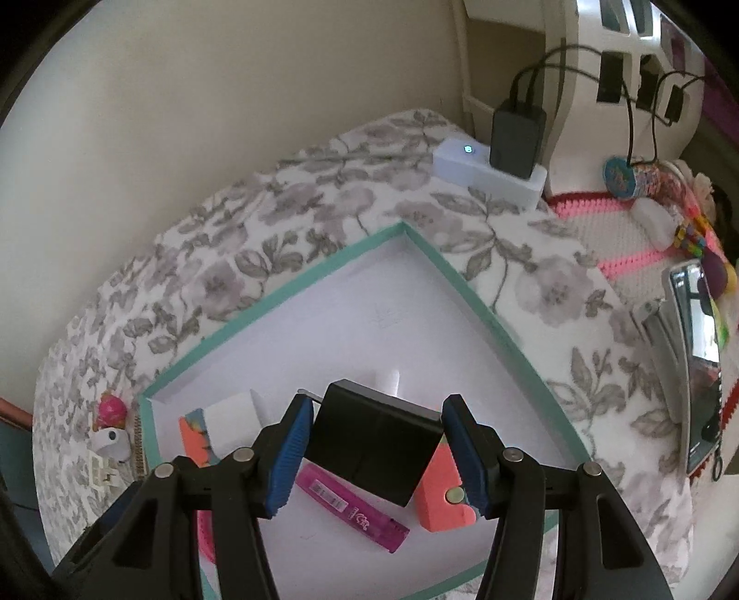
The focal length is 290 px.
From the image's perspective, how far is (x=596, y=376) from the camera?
15.7cm

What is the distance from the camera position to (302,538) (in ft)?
0.50

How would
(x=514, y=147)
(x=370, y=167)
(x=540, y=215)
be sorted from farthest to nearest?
(x=370, y=167) > (x=540, y=215) > (x=514, y=147)

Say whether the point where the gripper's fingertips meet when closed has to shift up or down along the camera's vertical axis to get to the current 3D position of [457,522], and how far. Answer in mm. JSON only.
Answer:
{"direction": "down", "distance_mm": 72}

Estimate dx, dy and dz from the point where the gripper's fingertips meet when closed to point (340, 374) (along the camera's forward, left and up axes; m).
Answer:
(0.068, 0.025, 0.002)

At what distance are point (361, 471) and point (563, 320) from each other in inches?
7.04

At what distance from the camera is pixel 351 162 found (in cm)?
30.9

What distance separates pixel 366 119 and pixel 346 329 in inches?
14.87

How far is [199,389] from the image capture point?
21.6cm

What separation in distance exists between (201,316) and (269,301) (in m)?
0.11

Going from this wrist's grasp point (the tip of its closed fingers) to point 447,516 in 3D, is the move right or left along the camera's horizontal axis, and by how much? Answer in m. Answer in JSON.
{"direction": "right", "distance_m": 0.039}

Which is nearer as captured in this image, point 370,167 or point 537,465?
point 537,465

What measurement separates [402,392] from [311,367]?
6.9 cm

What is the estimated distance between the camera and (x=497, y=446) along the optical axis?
0.08 meters

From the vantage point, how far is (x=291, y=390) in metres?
0.20

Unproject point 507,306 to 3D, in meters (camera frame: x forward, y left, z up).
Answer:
(0.195, -0.099, 0.014)

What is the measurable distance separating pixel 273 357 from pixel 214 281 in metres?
0.13

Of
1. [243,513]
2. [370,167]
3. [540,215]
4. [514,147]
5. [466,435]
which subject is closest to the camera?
[243,513]

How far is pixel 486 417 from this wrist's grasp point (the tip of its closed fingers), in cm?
8.1

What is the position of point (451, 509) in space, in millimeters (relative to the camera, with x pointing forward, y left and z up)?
(129, -42, -101)

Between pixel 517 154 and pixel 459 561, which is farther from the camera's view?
pixel 517 154

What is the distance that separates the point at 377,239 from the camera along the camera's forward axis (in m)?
0.21

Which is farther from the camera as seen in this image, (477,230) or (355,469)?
(477,230)

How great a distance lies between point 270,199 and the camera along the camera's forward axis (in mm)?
309

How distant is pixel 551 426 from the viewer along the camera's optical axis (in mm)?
147

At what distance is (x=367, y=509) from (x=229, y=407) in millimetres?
112

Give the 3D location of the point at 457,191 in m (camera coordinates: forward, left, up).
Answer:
(0.254, -0.082, 0.135)
